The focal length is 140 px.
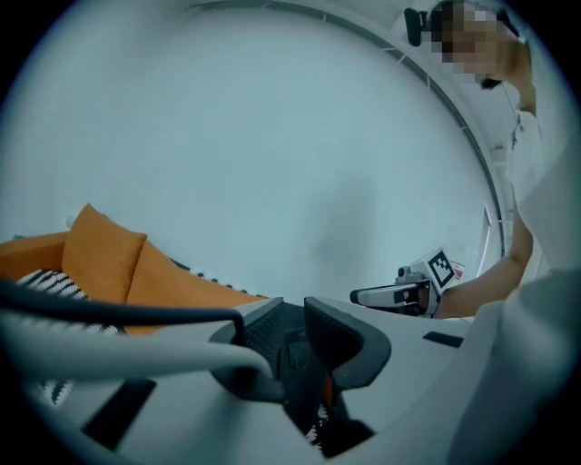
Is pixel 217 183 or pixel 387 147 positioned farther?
pixel 387 147

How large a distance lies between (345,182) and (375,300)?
19.77 inches

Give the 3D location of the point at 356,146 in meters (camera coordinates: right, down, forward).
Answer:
(0.303, -0.397, 0.547)

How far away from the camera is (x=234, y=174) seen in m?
0.49

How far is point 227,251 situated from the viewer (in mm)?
516

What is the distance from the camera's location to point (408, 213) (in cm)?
63.0

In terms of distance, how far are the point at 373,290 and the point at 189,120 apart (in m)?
0.85

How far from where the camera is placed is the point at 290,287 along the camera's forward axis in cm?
56.7

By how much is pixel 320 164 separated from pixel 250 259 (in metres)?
0.48

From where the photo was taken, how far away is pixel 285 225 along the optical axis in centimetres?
53.8

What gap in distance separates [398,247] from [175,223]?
1.09 meters

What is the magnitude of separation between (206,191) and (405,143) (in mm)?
1072

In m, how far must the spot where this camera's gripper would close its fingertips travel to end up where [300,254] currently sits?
0.45

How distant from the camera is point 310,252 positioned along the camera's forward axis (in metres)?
0.56

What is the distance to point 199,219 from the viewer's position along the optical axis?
485 millimetres

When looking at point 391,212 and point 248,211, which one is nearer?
point 248,211

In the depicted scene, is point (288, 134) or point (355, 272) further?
point (355, 272)

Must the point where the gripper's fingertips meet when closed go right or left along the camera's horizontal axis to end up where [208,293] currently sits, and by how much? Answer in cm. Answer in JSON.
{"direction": "left", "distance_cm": 27.8}

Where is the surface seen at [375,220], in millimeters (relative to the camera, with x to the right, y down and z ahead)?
(401, -53, 595)

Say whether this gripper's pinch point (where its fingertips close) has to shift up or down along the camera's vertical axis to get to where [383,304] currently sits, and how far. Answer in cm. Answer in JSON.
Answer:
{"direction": "down", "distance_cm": 6.5}

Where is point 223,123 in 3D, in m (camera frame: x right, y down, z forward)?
(-0.283, -0.453, 0.449)

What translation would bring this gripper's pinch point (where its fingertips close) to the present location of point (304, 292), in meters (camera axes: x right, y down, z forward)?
(0.050, 0.220, 0.465)

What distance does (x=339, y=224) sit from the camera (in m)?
0.57

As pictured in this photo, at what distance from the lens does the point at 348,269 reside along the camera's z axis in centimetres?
59.8

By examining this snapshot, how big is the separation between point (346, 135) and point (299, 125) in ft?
0.73
